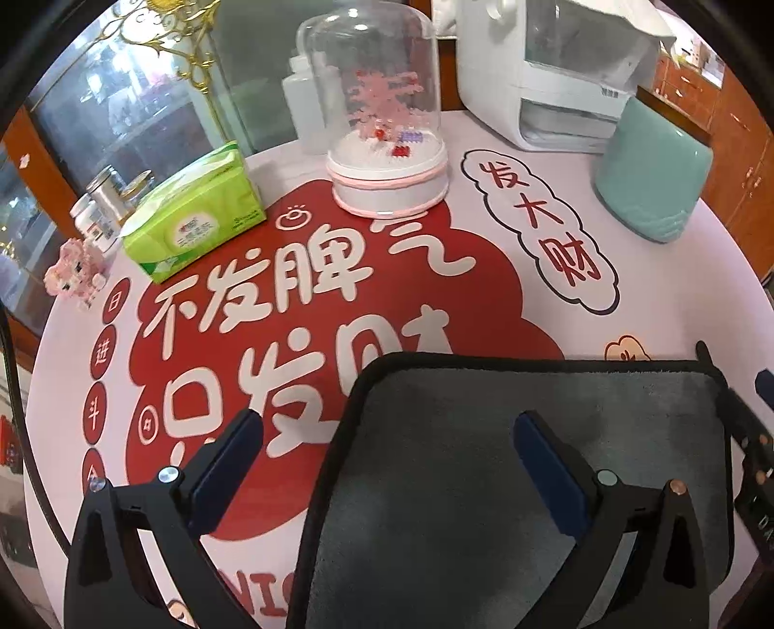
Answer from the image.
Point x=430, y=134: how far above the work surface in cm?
4.9
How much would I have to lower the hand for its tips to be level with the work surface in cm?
3.1
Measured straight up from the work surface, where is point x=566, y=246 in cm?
0.0
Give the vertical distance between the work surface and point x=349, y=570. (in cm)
1.8
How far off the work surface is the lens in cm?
16.1
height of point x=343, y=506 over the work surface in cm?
1.6
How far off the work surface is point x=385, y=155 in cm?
4.9
